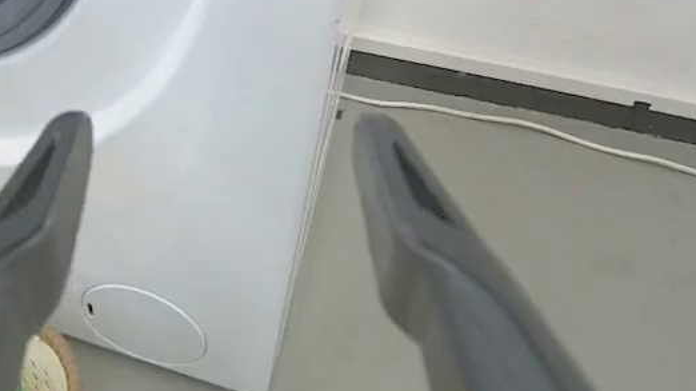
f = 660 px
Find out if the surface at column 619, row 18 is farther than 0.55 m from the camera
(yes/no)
yes

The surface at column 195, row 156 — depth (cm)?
39.9 cm

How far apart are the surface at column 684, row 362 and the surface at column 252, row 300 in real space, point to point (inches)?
19.1 in

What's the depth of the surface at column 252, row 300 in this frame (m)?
0.496 m

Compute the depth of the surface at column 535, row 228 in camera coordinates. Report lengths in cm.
84.1 cm

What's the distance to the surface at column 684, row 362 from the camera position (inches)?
29.8 in

